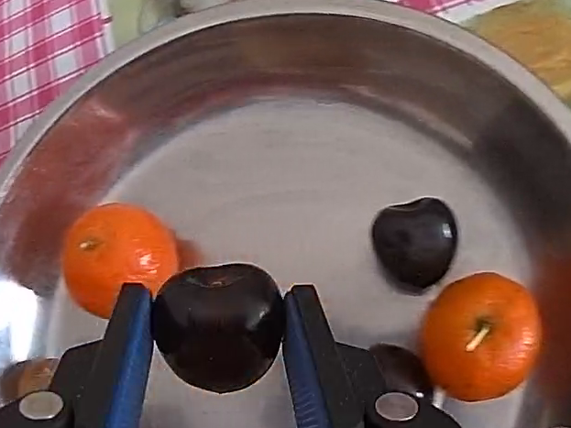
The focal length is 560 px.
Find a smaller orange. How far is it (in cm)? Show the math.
Position in the image: (116, 243)
Endpoints: (64, 280), (167, 227)
Apparent size = √((167 - 64)² + (280 - 227)²) = 116 px
Actual size ≈ 3.9 cm
Distance from the camera = focal length × actual size / apparent size = 560 × 3.9 / 116 = 18.8 cm
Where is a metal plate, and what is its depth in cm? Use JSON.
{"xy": [269, 123], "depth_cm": 20.8}
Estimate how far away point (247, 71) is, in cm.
20.6
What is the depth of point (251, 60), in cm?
20.3
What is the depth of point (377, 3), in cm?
17.7
